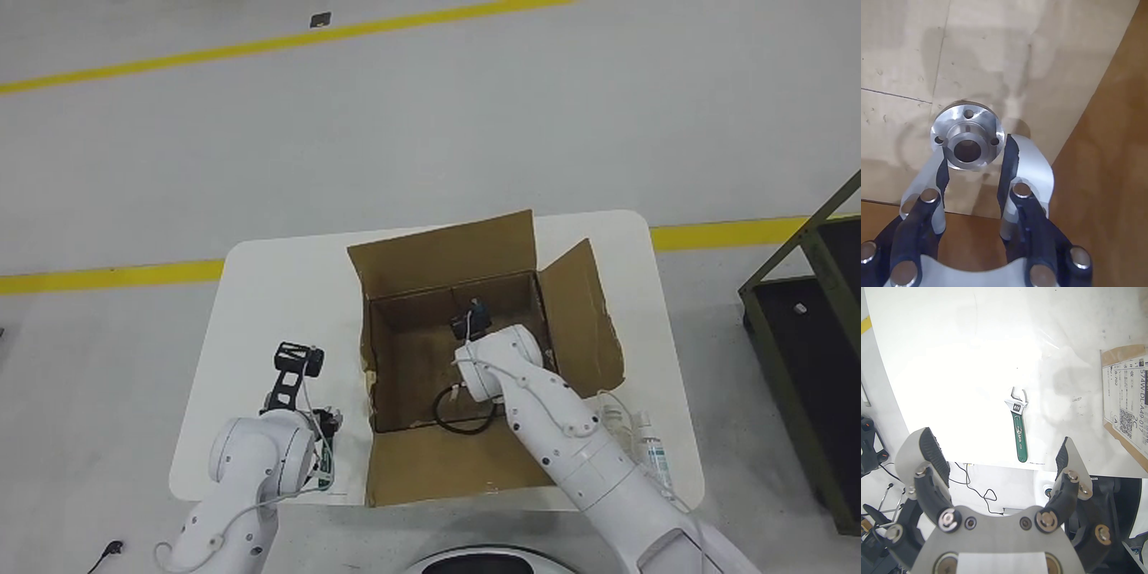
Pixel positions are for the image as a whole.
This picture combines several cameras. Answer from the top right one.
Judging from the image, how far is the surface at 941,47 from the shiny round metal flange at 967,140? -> 63 mm
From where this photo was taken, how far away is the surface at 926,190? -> 86 mm
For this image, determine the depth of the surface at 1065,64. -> 132 mm
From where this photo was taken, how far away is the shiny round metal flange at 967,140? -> 131 mm
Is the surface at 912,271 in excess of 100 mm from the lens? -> no
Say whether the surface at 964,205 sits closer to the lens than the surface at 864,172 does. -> no
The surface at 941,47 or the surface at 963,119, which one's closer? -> the surface at 941,47
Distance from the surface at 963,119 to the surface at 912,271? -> 99 mm
